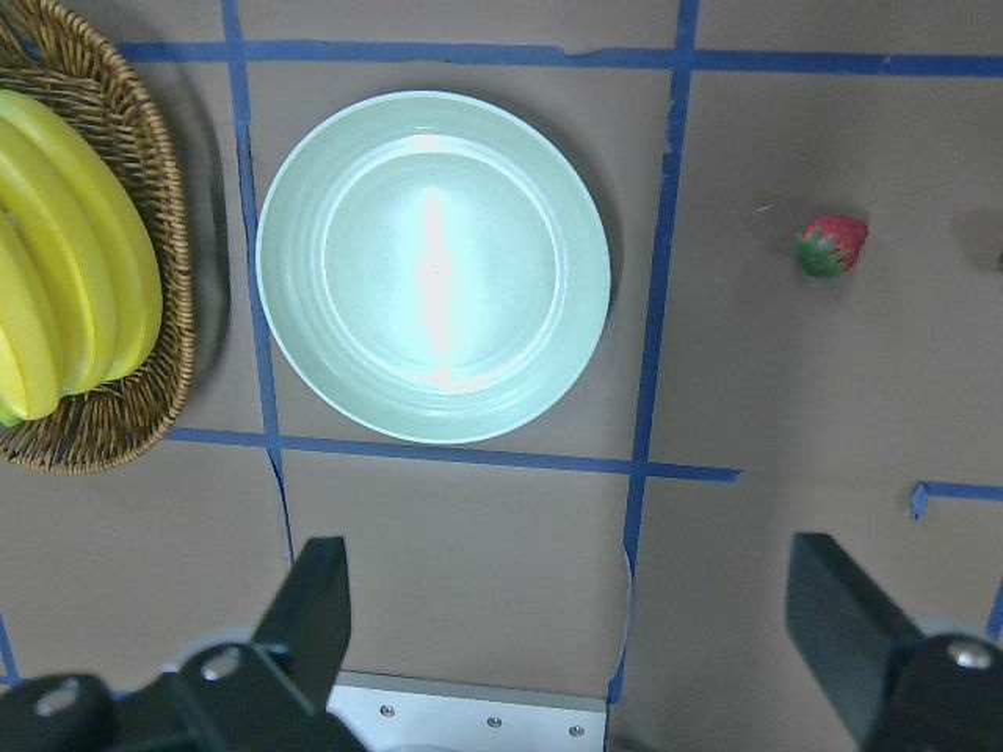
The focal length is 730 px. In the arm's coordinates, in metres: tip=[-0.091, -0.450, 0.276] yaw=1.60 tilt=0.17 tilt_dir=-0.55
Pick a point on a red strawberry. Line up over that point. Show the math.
Red strawberry: at (831, 243)
Where the gripper would land: (587, 283)
Gap right in the picture: about 0.123 m
Gap up in the picture: about 0.024 m
Picture right, in the arm's axes = (cos(yaw), sin(yaw)) = (cos(1.60), sin(1.60)) = (-0.029, 1.000)
Picture up, in the arm's axes = (-sin(yaw), cos(yaw)) = (-1.000, -0.029)
Move = gap right * picture right + gap up * picture up = 0.123 * (-0.029, 1.000) + 0.024 * (-1.000, -0.029) = (-0.028, 0.122) m
Target = tip + move = (-0.091, -0.450) + (-0.028, 0.122) = (-0.119, -0.328) m
Length of the move = sqrt((-0.028)^2 + 0.122^2) = 0.125 m
Lined up before moving (within 0.02 m)? 0.125 >= 0.02, so no
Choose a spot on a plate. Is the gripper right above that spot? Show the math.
Plate: at (433, 254)
Where the gripper would land: (587, 283)
Gap right in the picture: about -0.088 m
Gap up in the picture: about 0.015 m
Picture right, in the arm's axes = (cos(yaw), sin(yaw)) = (cos(1.60), sin(1.60)) = (-0.029, 1.000)
Picture up, in the arm's axes = (-sin(yaw), cos(yaw)) = (-1.000, -0.029)
Move = gap right * picture right + gap up * picture up = -0.088 * (-0.029, 1.000) + 0.015 * (-1.000, -0.029) = (-0.012, -0.088) m
Target = tip + move = (-0.091, -0.450) + (-0.012, -0.088) = (-0.103, -0.538) m
Length of the move = sqrt((-0.012)^2 + (-0.088)^2) = 0.089 m
Lined up (within 0.02 m)? 0.089 >= 0.02, so no
